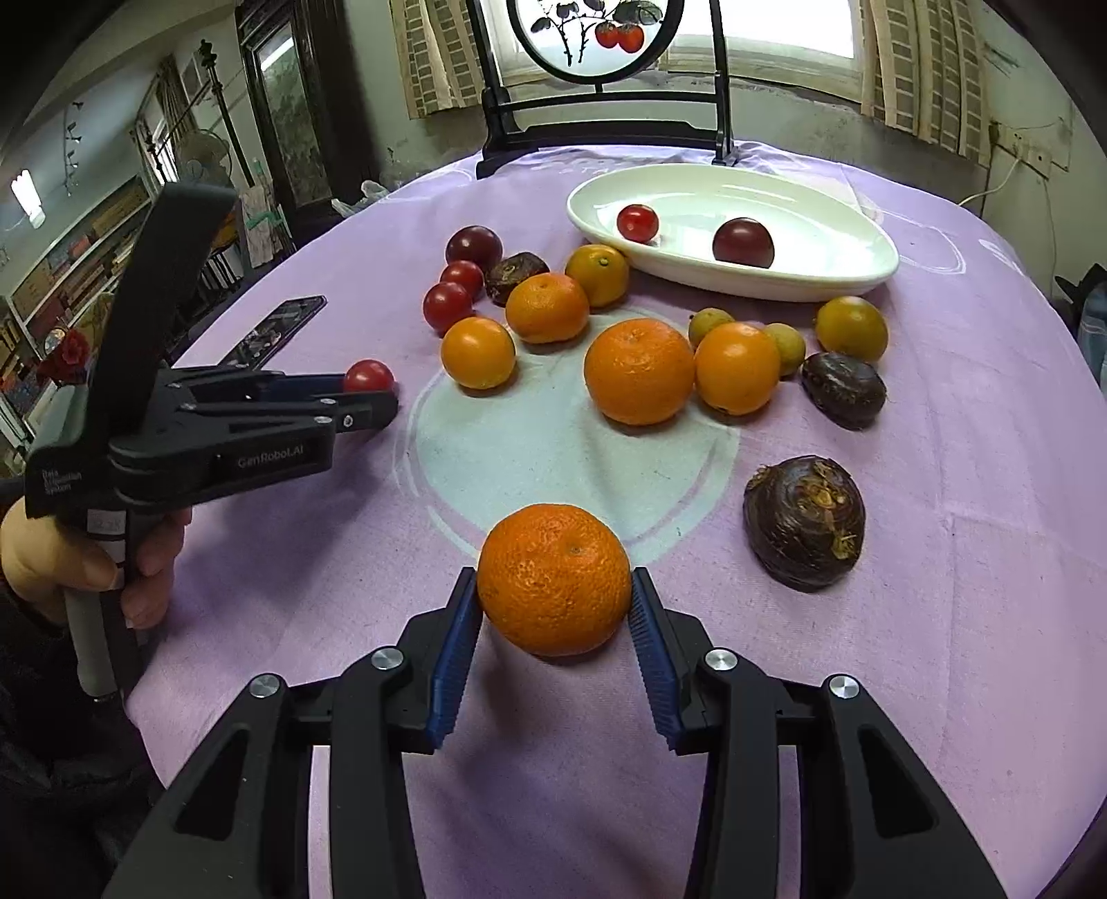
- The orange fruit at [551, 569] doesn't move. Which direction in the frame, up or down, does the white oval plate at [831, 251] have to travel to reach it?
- Down
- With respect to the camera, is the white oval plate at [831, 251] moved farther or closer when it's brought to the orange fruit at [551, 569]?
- Closer
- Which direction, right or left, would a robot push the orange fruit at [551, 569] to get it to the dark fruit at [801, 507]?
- Right
